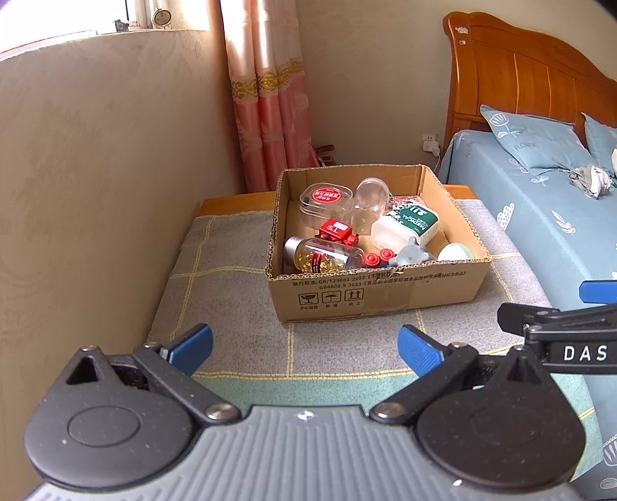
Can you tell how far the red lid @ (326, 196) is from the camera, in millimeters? The depth is 422 mm.
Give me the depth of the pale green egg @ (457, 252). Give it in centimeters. Approximately 32.0 cm.
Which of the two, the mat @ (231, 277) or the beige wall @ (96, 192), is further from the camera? It's the mat.
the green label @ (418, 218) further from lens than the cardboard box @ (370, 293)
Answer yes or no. Yes.
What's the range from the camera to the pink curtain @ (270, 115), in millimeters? Roughly 683 mm from the viewpoint.
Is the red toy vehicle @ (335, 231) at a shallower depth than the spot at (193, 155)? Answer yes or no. Yes.
